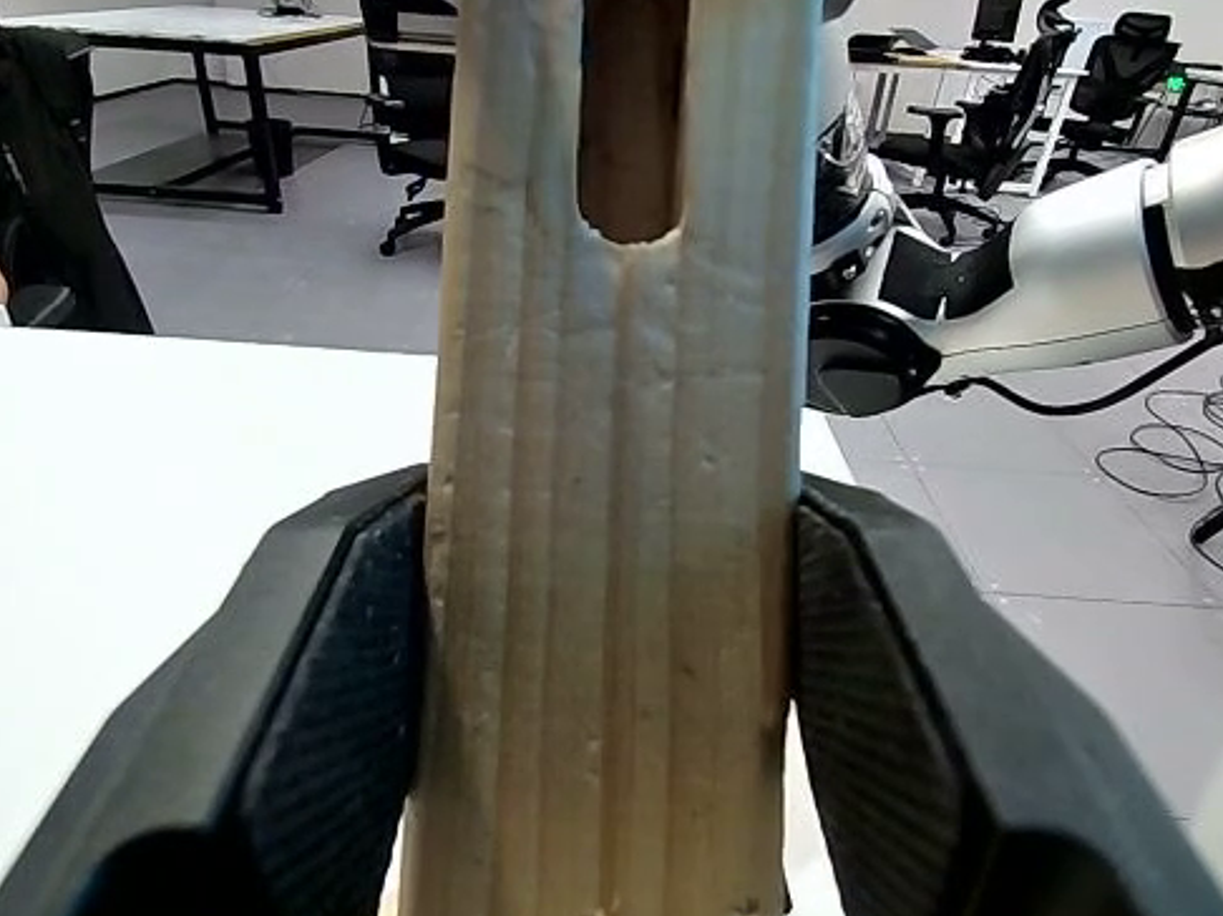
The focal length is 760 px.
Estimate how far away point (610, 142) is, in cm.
9.0
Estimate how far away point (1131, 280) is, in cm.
29.8
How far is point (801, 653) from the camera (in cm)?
8.2
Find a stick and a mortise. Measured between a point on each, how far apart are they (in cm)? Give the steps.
Stick: pixel (595, 831), depth: about 8.0 cm
Mortise: pixel (635, 26), depth: about 9.1 cm
Offset across the image: about 9.0 cm
Depth offset = 9.1 - 8.0 = 1.1 cm
Straight-line distance = sqrt(offset across the image^2 + depth offset^2) = sqrt(9.0^2 + 1.1^2) = 9.1 cm
